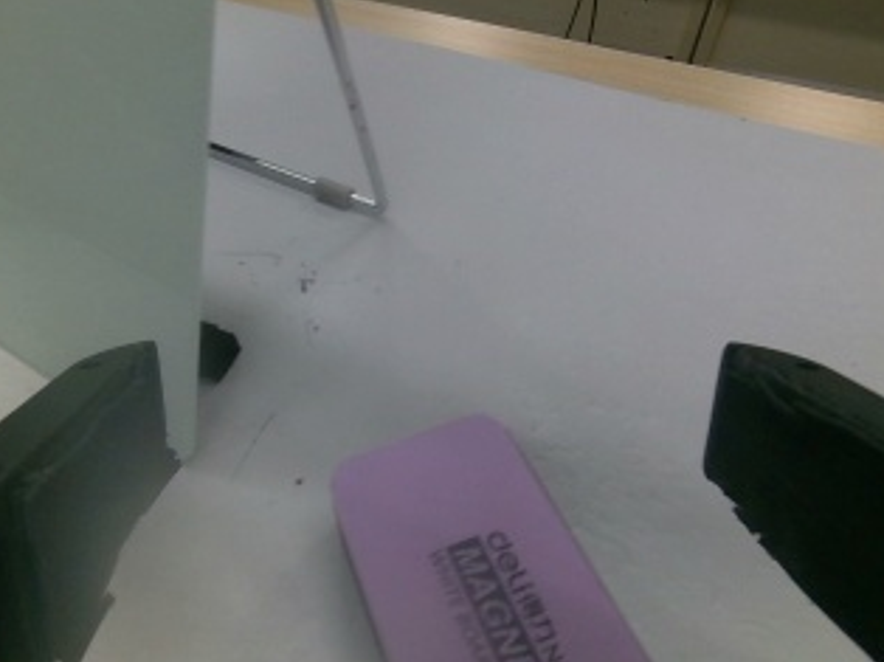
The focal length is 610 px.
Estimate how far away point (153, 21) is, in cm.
13.9
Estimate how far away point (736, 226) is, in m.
0.265
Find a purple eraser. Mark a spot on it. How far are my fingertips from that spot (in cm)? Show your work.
Where the fingertips would meet: pixel (427, 362), depth ≈ 11.2 cm
Purple eraser: pixel (485, 592), depth ≈ 13.6 cm
Forward = object depth - fingertip depth = 13.6 - 11.2 = 2.4 cm
Right of the fingertips ≈ 1.5 cm
Down from the fingertips ≈ 5.3 cm
Total distance = √(forward² + right² + down²) = √(2.4² + 1.5² + 5.3²) = 6.0 cm
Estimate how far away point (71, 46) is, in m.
0.156
